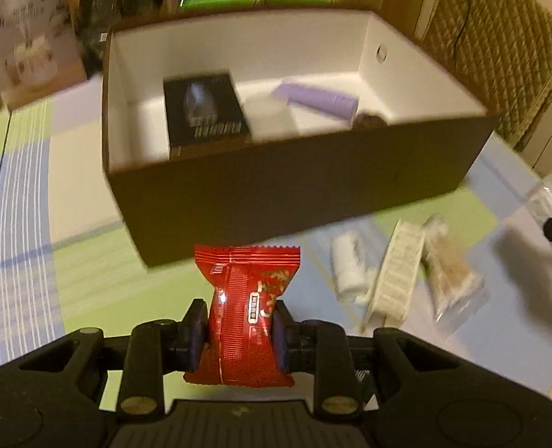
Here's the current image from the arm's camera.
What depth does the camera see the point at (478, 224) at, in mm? 334 millimeters
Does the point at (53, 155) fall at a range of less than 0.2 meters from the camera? nope
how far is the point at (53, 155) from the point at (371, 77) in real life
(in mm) 436 millimeters
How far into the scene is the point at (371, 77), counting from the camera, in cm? 45.0 centimeters
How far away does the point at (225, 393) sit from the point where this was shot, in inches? 8.5 inches
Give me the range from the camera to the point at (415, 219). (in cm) 33.0 centimeters
